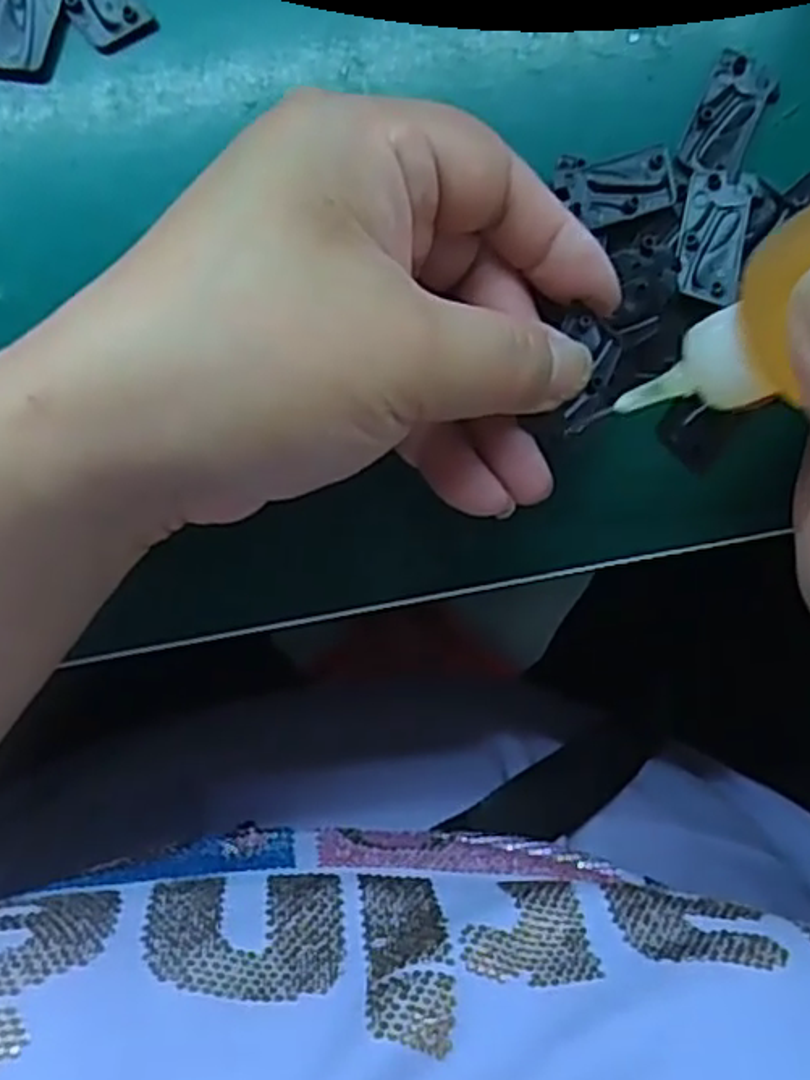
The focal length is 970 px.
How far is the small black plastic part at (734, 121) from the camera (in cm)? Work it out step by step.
Edges: (748, 55), (689, 175)
Real span ≈ 3.5 cm
Span in pixels = √((748 − 689)² + (175 − 55)²) = 134 px
Distance from the camera = focal length × real span ÷ span in pixels = 970 × 3.5 ÷ 134 = 25.3 cm
